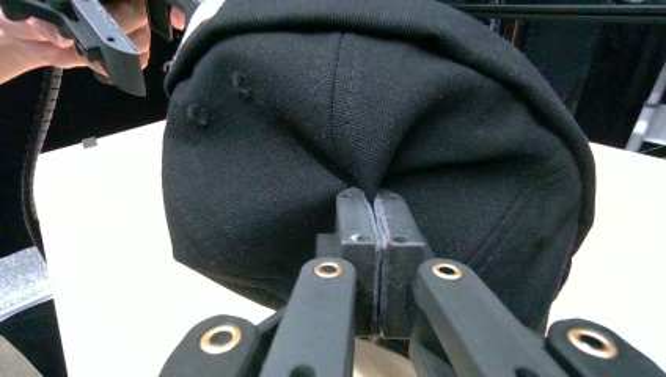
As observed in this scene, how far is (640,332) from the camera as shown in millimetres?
223

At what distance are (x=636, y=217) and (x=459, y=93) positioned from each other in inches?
13.22

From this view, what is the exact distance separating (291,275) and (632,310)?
257 mm

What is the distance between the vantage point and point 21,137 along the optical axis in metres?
0.912

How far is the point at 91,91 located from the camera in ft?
3.194

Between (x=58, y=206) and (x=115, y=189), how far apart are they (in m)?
0.063

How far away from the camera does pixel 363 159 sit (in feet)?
0.323

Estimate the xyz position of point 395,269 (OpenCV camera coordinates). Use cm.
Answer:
(1.4, 1.8, 7.8)

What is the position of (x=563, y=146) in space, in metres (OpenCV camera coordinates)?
(0.078, -0.014, 0.114)

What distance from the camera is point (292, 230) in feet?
0.361

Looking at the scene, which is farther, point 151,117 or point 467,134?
point 151,117

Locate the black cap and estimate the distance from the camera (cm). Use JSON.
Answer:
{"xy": [377, 126], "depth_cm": 9.6}

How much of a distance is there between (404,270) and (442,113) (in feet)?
0.170

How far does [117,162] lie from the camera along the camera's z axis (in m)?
0.508

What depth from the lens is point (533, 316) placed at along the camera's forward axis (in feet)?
0.399

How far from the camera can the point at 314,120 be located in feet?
0.329

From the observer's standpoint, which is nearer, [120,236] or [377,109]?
[377,109]

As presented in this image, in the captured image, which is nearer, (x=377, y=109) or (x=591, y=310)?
(x=377, y=109)
